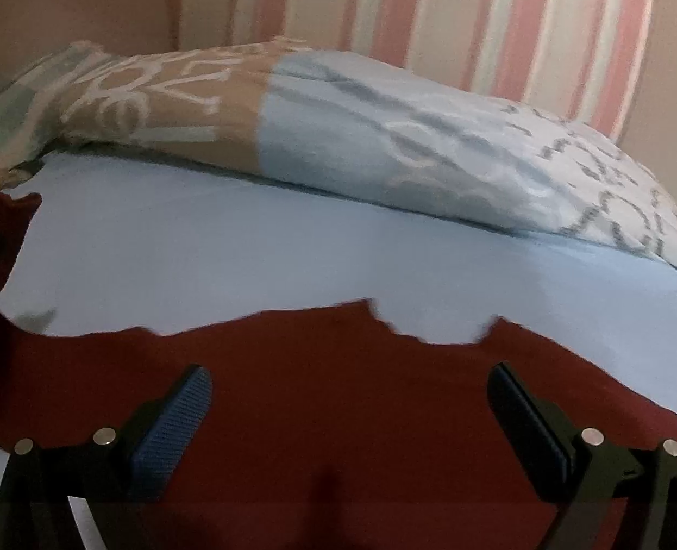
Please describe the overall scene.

A dark red garment is spread out across a pale blue sheet on a bed, with two dark gripper fingers positioned over it. Behind it lies a pillow with a patchwork of tan, blue and white areas bearing printed characters. Striped material in pink and cream tones is visible in the background.

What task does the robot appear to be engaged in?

Handling or folding a garment

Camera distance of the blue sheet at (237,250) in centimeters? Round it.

The camera is 37 cm from the blue sheet at (237,250).

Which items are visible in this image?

A dark red garment, a pale blue sheet, a patterned pillow, striped material in the background and two gripper fingers are visible.

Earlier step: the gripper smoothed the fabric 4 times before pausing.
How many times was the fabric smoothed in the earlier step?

4 times

